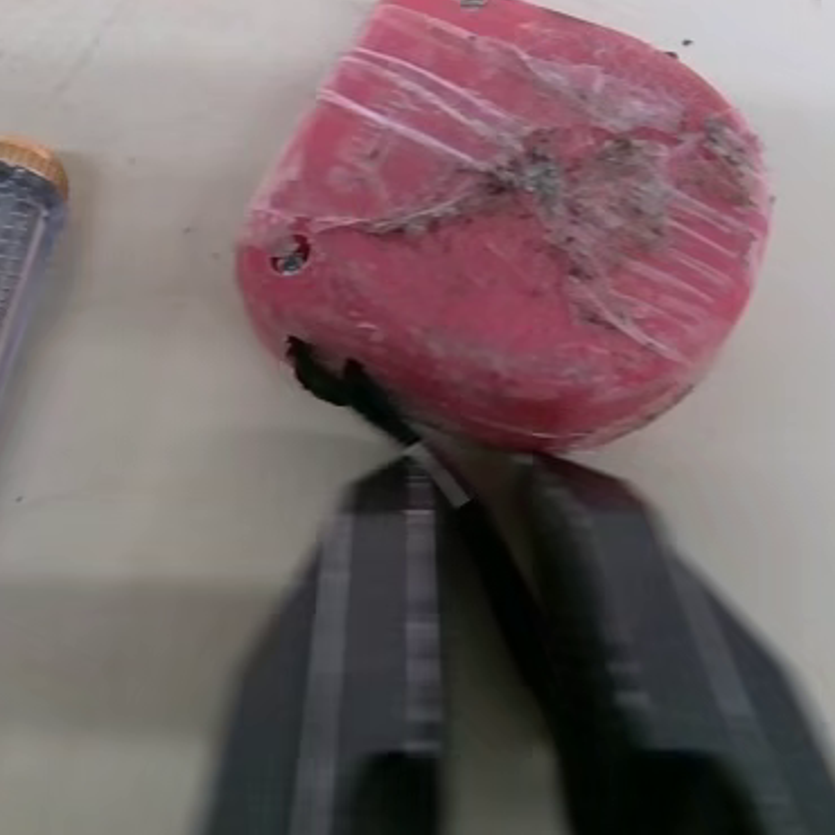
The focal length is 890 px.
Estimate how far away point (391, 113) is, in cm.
9.9
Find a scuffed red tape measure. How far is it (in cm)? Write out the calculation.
Position in the image: (511, 213)
Edges: (300, 125), (734, 322)
Span in pixels = √((734 − 300)² + (322 − 125)²) = 477 px
Actual span ≈ 5.2 cm
Depth = focal length × actual span ÷ span in pixels = 890 × 5.2 ÷ 477 = 9.7 cm
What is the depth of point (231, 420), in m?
0.10
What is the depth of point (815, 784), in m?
0.06
